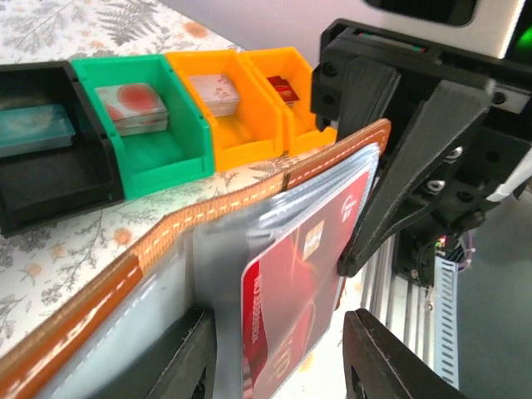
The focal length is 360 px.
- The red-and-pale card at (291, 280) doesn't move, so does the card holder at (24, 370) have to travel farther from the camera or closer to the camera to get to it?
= farther
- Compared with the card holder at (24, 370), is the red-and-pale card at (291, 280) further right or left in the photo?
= right
